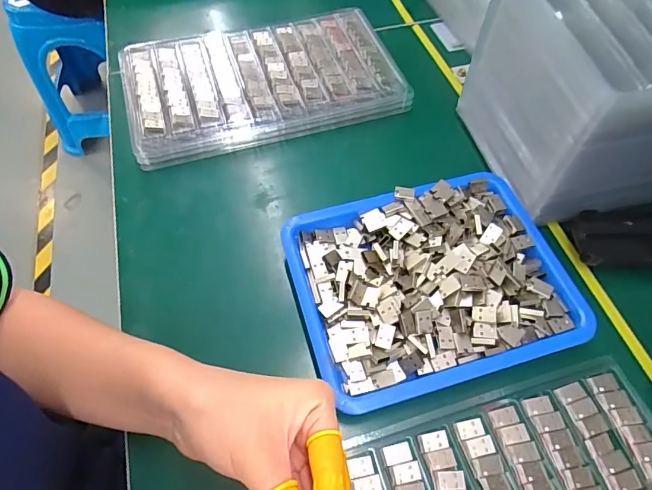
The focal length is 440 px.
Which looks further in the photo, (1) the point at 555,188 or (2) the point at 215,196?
(2) the point at 215,196

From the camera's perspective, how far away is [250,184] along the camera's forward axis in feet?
1.451

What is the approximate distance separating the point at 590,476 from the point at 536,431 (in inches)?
1.60

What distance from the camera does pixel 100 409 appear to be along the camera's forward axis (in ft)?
0.877

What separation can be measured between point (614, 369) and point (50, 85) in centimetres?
151.5

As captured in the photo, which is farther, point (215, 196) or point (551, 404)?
point (215, 196)

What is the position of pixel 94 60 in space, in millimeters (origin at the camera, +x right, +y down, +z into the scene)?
(-873, -696, 1656)

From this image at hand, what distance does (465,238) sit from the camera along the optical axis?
1.204 ft

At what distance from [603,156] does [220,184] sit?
33.6 centimetres

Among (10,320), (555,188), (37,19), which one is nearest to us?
(10,320)

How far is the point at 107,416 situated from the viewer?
0.879 ft

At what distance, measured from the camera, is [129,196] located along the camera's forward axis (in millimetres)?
430

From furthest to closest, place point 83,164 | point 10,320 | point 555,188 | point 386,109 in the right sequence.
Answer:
point 83,164 → point 386,109 → point 555,188 → point 10,320

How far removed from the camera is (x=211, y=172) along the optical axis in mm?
456

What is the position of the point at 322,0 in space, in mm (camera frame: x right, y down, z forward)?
(-6, -386, 694)

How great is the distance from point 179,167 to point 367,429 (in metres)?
0.311

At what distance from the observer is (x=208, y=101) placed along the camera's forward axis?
1.520 ft

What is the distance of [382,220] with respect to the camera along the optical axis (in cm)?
38.8

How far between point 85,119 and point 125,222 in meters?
1.229

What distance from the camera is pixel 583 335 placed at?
0.332 m

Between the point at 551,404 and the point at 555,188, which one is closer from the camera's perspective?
the point at 551,404

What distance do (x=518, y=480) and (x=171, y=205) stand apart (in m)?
0.368

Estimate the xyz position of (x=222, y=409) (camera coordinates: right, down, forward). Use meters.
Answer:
(-0.053, 0.084, 0.224)
